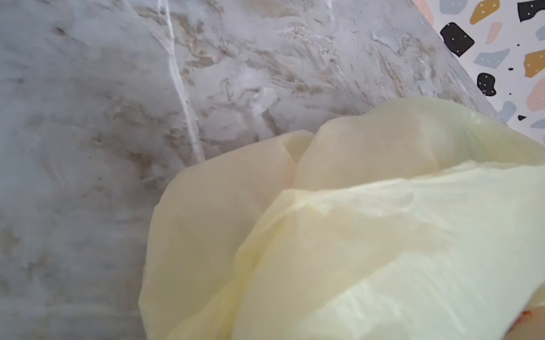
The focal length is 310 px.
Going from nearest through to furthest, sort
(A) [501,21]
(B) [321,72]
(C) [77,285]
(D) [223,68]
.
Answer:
(C) [77,285]
(D) [223,68]
(B) [321,72]
(A) [501,21]

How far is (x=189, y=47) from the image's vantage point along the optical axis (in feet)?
0.613

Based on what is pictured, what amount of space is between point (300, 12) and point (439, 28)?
0.342m

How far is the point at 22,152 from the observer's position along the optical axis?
12.1cm

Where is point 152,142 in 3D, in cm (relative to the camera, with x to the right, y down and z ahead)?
(-6.2, -1.3, 15.5)

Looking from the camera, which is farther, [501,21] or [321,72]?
[501,21]

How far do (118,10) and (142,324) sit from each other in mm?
151

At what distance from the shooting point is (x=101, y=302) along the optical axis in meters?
0.123

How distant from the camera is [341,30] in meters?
0.302

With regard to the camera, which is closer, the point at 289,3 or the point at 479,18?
the point at 289,3

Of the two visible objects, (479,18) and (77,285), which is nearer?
(77,285)

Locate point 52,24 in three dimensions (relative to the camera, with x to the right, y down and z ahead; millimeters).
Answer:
(-106, -66, 143)

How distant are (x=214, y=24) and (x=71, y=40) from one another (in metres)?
0.090

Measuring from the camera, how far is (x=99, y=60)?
0.151m

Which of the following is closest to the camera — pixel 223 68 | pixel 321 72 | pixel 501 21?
pixel 223 68

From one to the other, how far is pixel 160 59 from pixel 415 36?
1.185ft

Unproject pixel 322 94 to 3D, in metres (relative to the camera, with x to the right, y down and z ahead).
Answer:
(0.039, -0.058, 0.252)

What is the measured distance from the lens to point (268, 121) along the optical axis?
0.682 ft

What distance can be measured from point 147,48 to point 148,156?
61 mm

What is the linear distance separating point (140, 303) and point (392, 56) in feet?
1.114

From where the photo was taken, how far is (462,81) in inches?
18.39

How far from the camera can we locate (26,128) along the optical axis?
0.124 metres

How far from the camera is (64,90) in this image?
0.138 meters
